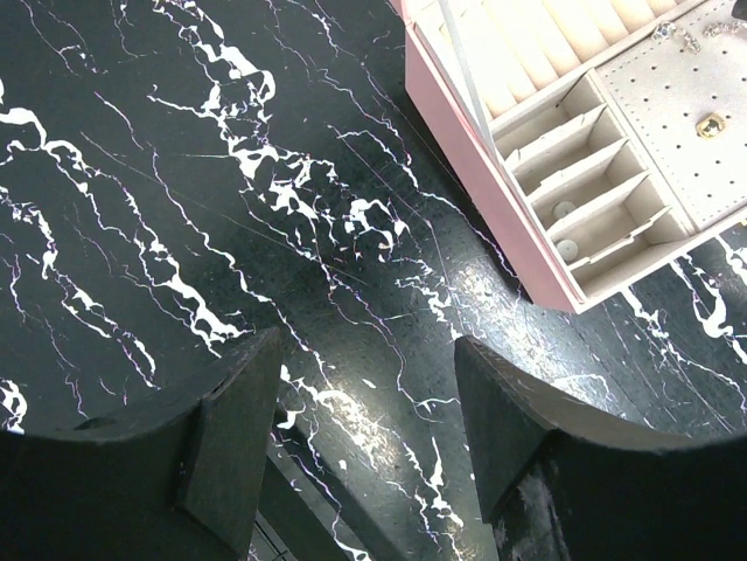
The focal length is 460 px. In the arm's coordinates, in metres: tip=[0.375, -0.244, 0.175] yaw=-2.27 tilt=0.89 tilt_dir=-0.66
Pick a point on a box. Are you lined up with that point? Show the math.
Box: pixel (525, 157)
Where the gripper would land if lowered vertically: (383, 319)
Gap right in the picture ≈ 0.076 m
Gap up in the picture ≈ 0.089 m
Picture right, in the arm's axes = (cos(yaw), sin(yaw)) = (cos(-2.27), sin(-2.27)) = (-0.644, -0.765)
Picture up, in the arm's axes = (-sin(yaw), cos(yaw)) = (0.765, -0.644)
Move = gap right × picture right + gap up × picture up = 0.076 × (-0.644, -0.765) + 0.089 × (0.765, -0.644) = (0.019, -0.115) m
Goal = tip + move = (0.375, -0.244) + (0.019, -0.115) = (0.394, -0.359) m
Length of the move = √(0.019² + (-0.115)²) = 0.117 m
Lined up (within 0.02 m)? 0.117 ≥ 0.02, so no
